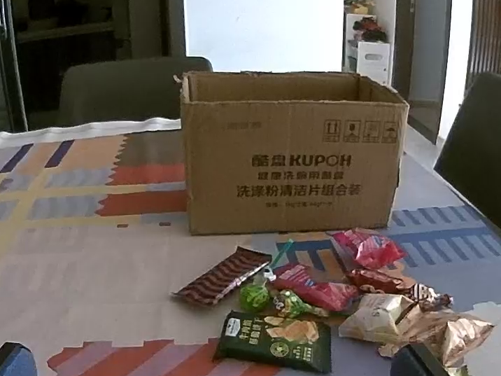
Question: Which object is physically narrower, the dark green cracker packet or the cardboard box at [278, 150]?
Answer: The dark green cracker packet

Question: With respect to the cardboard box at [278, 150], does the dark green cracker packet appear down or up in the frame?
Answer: Down

